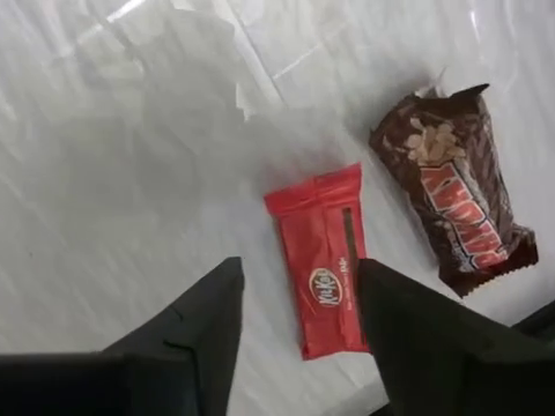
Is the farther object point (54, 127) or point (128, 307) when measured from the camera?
point (128, 307)

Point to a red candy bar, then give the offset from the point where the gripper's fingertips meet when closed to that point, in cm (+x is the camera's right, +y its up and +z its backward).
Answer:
[323,277], offset (1.3, -1.0, -4.8)

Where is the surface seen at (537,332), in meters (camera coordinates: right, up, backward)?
(0.141, -0.068, -0.207)

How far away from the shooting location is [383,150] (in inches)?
5.99

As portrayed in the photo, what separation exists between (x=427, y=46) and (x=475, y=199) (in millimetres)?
62

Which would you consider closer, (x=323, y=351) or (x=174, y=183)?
(x=174, y=183)

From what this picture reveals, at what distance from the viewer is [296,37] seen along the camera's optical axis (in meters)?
0.132

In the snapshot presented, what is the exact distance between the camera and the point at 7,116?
11.9 centimetres

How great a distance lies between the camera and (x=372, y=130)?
151mm

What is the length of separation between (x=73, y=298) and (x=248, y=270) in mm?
71

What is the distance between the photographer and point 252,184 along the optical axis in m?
0.147

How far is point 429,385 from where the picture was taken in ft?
0.228

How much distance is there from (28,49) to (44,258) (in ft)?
0.242

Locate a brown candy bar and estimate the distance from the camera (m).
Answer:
[457,207], 0.150 m

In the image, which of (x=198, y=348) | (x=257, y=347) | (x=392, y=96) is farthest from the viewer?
(x=257, y=347)

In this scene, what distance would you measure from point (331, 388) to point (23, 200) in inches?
6.52

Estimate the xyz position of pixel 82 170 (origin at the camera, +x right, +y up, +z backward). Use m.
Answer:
(-0.070, 0.013, -0.130)

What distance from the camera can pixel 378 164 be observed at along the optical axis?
0.516 ft

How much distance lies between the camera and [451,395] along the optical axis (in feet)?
0.207
